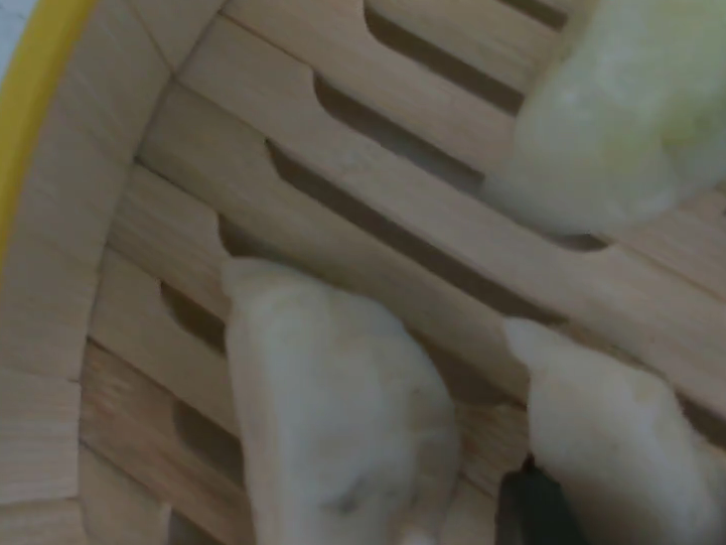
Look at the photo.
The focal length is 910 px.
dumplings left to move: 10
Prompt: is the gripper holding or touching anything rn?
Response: A dark tip at the bottom edge is right next to the lower-right dumpling, but I can't tell whether it's touching it.

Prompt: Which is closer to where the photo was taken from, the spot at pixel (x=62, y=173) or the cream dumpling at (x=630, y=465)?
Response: The cream dumpling at (x=630, y=465), it seems.

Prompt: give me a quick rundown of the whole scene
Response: Close view into a round, light wooden steamer with a slatted base and a yellow edge at the left. Three pale dumplings are in view, one at the upper right with a greenish tint and two lower down. A dark tip pokes in from the bottom edge near the lower-right one.

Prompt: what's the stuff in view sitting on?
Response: It's sitting on the slatted base of a round bamboo or wooden steamer basket.

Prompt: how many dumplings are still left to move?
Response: There are 10 dumplings left to move.

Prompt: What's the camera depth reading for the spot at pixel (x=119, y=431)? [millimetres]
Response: I'd say 150 mm.

